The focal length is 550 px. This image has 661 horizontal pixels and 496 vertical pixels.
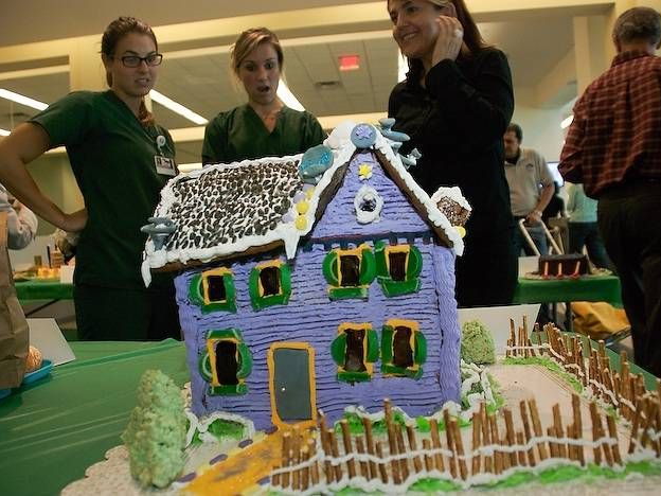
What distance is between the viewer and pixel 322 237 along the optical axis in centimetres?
103

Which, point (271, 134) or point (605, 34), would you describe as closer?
point (271, 134)

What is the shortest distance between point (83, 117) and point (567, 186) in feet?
26.3

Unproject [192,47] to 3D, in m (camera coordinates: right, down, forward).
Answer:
(-1.29, -1.87, 5.17)

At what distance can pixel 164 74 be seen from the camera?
7.55 metres

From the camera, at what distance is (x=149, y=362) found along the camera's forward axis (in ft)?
4.89

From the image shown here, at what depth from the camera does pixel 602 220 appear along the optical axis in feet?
7.21

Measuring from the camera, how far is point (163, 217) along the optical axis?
111 cm

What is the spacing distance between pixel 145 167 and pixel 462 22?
1.04 m

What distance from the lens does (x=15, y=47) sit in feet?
17.5

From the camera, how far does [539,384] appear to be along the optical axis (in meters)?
1.16

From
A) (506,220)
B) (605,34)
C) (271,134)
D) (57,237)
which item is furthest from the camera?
(605,34)

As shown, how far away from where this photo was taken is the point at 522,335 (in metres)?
1.41

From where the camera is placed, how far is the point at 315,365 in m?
1.03

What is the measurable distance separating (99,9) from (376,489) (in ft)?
17.8

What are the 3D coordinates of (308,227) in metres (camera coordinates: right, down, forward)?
(-0.04, -0.04, 0.99)

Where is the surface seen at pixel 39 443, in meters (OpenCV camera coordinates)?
(-0.51, 0.34, 0.98)

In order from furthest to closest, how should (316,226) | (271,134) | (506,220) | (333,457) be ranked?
(271,134)
(506,220)
(316,226)
(333,457)

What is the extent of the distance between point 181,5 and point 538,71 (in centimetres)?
627

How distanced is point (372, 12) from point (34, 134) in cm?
386

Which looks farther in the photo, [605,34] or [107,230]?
[605,34]

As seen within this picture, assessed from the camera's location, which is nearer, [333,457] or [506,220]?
[333,457]

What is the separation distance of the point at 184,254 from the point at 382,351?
41cm
